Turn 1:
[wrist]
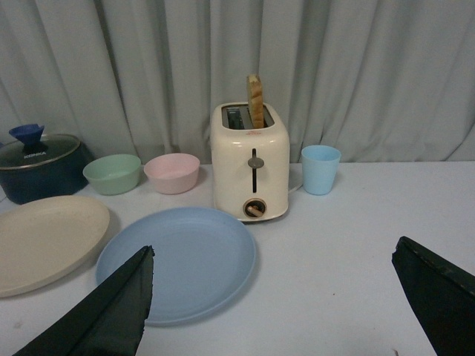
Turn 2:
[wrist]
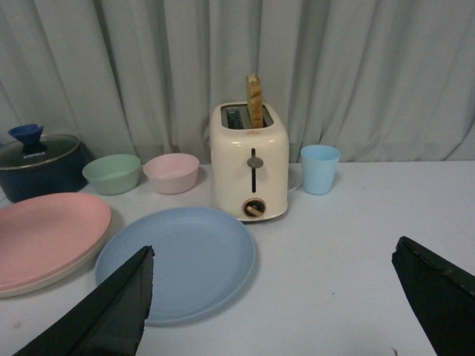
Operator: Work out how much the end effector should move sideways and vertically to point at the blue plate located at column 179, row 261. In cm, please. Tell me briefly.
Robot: You'd go 9.8 cm left and 26.0 cm down.
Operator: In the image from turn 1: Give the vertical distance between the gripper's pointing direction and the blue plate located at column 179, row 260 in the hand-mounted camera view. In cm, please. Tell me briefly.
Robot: Looks like 26.0 cm down.
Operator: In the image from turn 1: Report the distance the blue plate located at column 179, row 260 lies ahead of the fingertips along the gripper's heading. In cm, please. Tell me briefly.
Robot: About 25.5 cm.
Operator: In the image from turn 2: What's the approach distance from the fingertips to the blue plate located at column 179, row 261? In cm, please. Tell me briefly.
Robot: The blue plate located at column 179, row 261 is 25.1 cm ahead.
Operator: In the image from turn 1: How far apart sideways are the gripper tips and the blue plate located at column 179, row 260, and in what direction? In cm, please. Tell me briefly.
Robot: It comes to 9.8 cm left.
